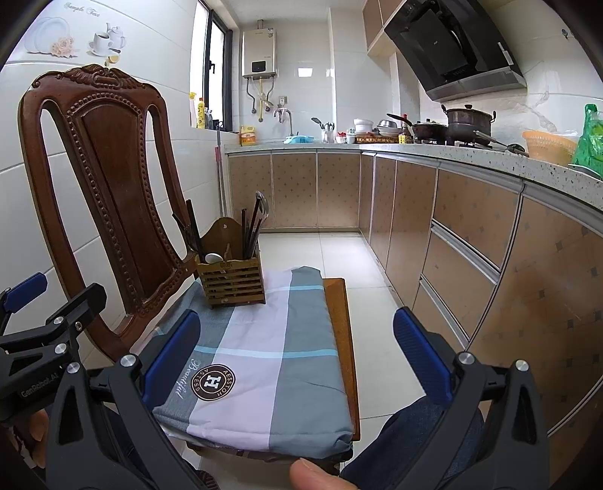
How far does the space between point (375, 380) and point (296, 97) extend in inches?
95.31

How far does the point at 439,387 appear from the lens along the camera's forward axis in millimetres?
61

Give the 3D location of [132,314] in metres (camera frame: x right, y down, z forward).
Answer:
(-0.316, 0.132, 0.343)

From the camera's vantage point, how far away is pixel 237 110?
2112mm

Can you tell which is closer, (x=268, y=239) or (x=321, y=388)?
(x=321, y=388)

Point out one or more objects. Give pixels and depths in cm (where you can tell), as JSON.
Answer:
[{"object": "water heater", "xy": [259, 55]}, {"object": "cabinets", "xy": [490, 264], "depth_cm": 44.9}]

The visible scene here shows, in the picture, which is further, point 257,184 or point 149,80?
point 257,184

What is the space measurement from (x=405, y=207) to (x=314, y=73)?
184.5cm

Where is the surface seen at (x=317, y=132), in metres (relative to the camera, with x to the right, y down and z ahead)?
(0.189, -1.128, 2.149)

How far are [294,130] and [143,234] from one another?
2.13 m

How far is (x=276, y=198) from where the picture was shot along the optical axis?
2.00m

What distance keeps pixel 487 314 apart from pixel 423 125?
1152 millimetres

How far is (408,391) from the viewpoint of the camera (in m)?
0.66

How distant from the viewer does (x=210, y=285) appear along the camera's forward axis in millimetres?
499

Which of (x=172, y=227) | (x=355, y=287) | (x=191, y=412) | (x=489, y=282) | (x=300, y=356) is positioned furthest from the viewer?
(x=355, y=287)

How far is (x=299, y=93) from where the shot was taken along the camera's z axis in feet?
6.61

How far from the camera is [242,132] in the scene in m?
2.20

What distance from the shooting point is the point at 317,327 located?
1.454 ft
